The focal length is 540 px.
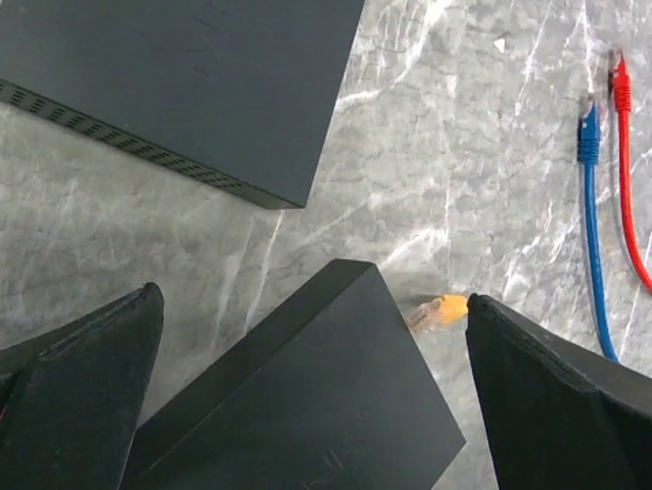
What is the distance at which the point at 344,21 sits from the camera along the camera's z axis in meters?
0.187

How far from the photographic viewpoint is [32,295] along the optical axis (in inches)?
6.16

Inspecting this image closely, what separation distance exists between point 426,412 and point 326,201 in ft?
0.313

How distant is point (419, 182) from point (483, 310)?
0.401 ft

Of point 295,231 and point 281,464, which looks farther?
point 295,231

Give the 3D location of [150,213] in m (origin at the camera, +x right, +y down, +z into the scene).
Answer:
(-0.057, -0.010, 0.175)

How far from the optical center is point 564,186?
31.7cm

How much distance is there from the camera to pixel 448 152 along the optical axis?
0.843ft

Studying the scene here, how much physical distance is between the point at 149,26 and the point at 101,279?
3.03 inches

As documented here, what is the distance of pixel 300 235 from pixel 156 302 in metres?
0.075

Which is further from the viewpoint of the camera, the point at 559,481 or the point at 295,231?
the point at 295,231

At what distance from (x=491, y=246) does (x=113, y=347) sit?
0.691ft

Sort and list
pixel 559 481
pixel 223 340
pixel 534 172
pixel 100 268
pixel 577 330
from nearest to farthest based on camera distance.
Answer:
pixel 559 481, pixel 100 268, pixel 223 340, pixel 534 172, pixel 577 330

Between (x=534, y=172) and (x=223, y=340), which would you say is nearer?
(x=223, y=340)

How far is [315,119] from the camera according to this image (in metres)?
0.181

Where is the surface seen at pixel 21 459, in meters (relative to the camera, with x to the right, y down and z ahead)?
(-0.048, 0.034, 0.084)

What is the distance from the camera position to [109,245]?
16.8 cm

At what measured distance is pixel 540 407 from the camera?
0.315 ft

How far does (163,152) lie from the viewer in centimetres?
15.6

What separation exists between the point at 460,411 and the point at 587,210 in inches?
5.91

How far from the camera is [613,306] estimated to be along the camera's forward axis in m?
0.357

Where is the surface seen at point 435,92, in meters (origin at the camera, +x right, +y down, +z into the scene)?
(0.052, -0.072, 0.250)

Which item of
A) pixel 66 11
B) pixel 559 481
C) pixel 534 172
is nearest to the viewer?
pixel 559 481
